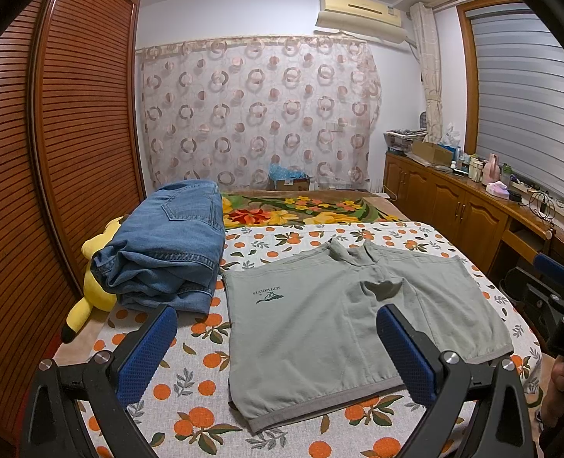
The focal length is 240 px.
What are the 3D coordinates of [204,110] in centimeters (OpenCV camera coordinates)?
(-65.4, -102.6, 180.4)

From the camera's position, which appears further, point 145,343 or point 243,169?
point 243,169

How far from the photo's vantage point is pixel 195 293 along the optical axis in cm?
28.4

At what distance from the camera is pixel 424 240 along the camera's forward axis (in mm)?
465

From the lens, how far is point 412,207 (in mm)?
1808

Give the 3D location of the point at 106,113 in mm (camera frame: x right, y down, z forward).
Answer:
(-765, -527, 757)

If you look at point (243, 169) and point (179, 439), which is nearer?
point (179, 439)

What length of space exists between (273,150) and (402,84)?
145.2 cm

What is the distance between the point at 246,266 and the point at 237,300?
3.36 inches

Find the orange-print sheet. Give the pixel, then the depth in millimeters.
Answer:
[189, 418], 160 millimeters

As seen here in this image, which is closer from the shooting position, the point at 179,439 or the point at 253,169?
the point at 179,439

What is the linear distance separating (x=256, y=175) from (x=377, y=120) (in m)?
1.252

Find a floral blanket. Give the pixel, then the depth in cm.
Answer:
(301, 209), 130.5 cm

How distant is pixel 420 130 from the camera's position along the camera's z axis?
179.9 centimetres

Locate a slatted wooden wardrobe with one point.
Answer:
(50, 155)

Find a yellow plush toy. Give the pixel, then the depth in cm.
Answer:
(92, 286), 49.6 cm

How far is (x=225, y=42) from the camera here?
1564 mm

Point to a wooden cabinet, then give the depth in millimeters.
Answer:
(467,205), 1178 millimeters

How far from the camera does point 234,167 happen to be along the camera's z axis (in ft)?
6.717

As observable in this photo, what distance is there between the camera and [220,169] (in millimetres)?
2037

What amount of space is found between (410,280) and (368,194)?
1.312 m

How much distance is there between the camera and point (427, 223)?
1.610 m
